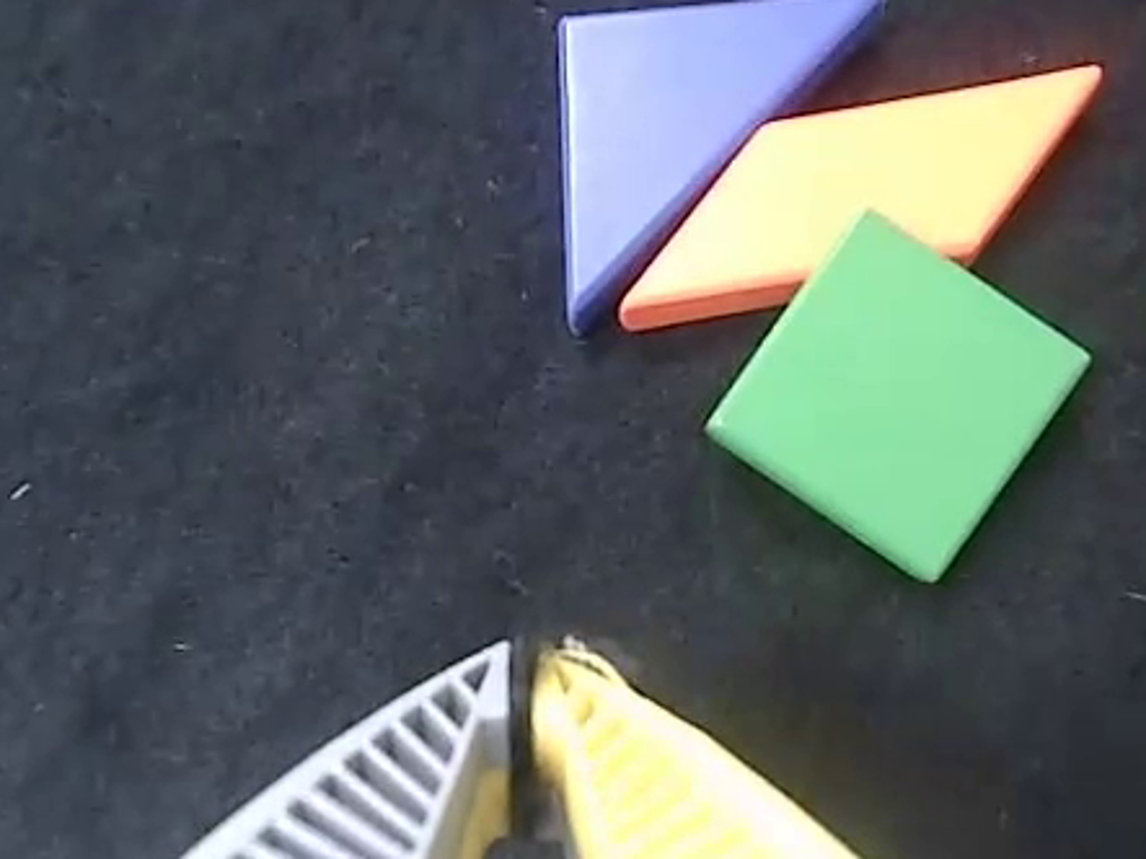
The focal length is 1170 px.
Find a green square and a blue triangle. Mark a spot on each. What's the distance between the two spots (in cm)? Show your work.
Green square: at (904, 386), depth: about 14.7 cm
Blue triangle: at (668, 89), depth: about 16.3 cm
Difference in the image plane: about 5.1 cm
Depth difference = 16.3 - 14.7 = 1.6 cm
Straight-line distance = sqrt(difference in the image plane^2 + depth difference^2) = sqrt(5.1^2 + 1.6^2) = 5.3 cm
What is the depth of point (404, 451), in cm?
16.4
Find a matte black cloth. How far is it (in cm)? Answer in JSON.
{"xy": [197, 425], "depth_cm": 16.8}
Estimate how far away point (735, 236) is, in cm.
15.9
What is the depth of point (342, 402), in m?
0.167
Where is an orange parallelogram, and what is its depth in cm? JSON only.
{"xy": [945, 161], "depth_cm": 15.9}
